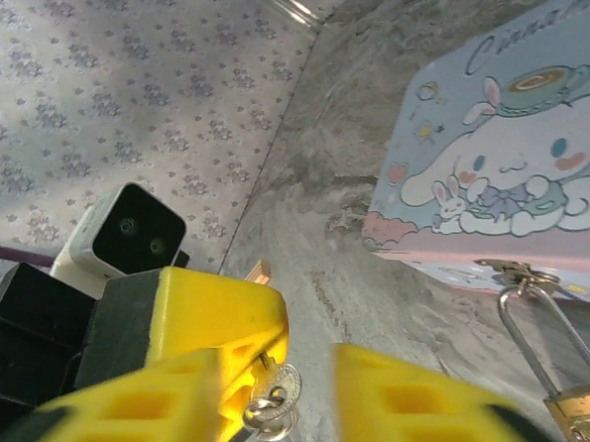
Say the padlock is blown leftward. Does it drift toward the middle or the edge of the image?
the middle
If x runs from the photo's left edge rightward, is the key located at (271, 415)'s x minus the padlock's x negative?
yes
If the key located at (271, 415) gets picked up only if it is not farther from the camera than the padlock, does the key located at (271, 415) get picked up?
yes
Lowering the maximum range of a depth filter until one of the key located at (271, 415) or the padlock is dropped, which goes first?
the padlock
